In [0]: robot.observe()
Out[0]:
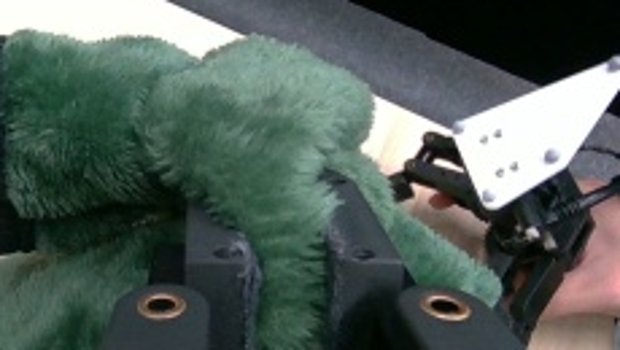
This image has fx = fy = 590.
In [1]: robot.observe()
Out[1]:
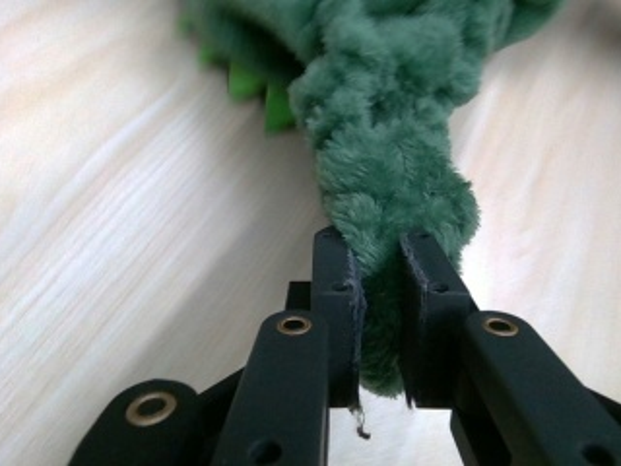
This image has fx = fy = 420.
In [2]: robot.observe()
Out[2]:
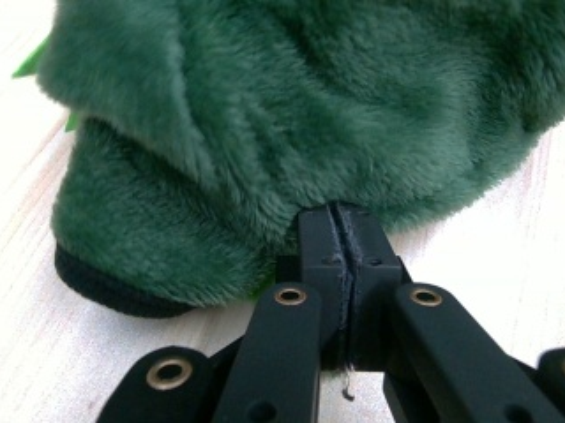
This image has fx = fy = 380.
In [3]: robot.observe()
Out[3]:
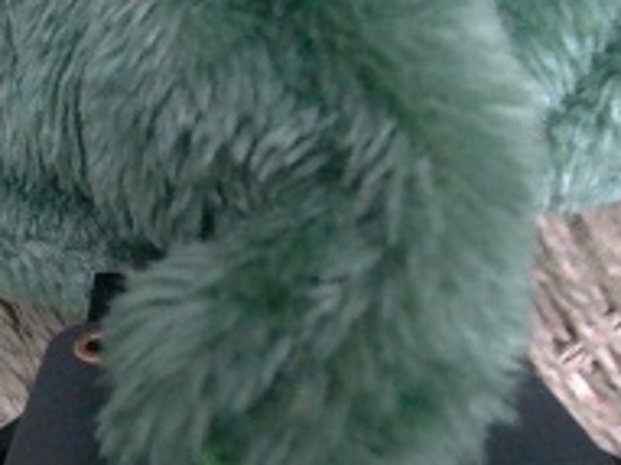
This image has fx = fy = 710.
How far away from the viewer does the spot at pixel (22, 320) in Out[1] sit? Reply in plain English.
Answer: The spot at pixel (22, 320) in Out[1] is at a depth of 5 in.
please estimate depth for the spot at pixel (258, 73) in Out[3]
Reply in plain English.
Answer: From where the picture was taken, the spot at pixel (258, 73) in Out[3] is about 3 in away.
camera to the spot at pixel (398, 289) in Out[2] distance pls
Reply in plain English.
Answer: The distance between the lens and the spot at pixel (398, 289) in Out[2] is 3 in.
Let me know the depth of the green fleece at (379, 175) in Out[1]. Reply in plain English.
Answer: Along the camera's viewing axis, the green fleece at (379, 175) in Out[1] is 4 in out.
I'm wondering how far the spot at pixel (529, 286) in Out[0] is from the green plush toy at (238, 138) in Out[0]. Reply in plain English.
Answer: Measured point to point, the green plush toy at (238, 138) in Out[0] and the spot at pixel (529, 286) in Out[0] are 11 in apart.
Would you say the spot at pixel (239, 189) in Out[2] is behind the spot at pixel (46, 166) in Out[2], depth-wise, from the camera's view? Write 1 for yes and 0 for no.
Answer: 0
